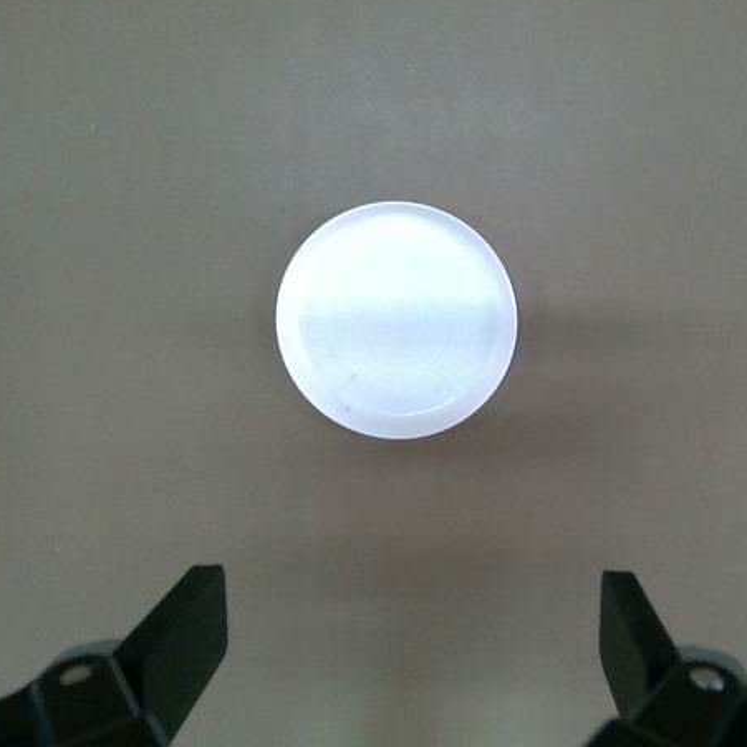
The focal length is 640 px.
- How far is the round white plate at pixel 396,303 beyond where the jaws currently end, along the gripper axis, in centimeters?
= 34.7
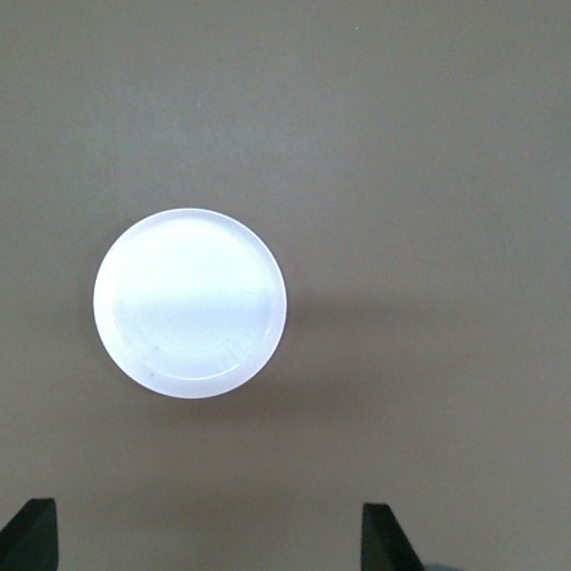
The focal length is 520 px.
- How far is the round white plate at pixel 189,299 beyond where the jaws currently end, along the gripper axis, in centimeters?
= 35.7
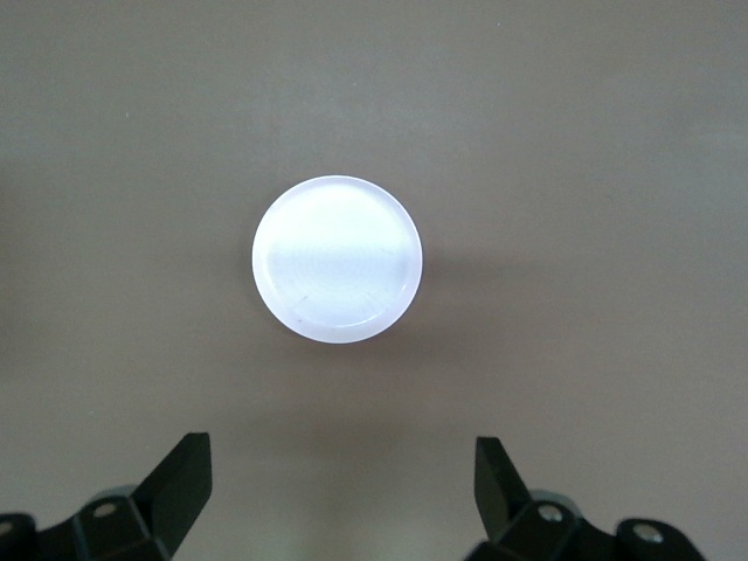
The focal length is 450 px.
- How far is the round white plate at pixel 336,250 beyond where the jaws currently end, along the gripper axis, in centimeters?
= 34.7
